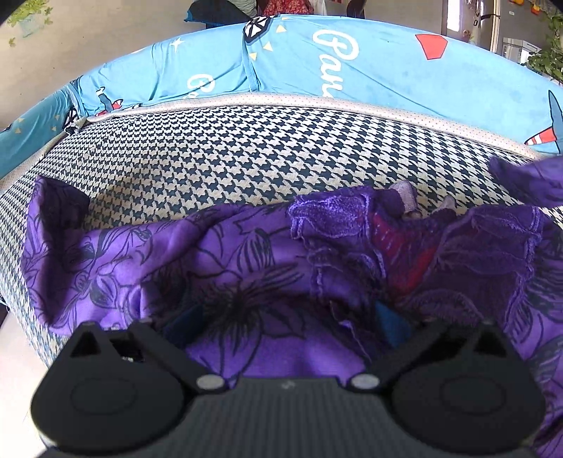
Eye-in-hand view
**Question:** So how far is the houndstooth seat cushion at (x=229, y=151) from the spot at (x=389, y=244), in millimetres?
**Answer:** around 266 mm

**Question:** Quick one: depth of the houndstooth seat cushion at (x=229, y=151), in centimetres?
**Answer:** around 34.0 cm

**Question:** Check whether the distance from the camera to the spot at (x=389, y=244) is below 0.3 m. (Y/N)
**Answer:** Y

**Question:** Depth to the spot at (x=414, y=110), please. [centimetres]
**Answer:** around 37.9 cm

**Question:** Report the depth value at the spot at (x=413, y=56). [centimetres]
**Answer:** around 32.7 cm

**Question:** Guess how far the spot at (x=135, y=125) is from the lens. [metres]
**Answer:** around 0.472 m

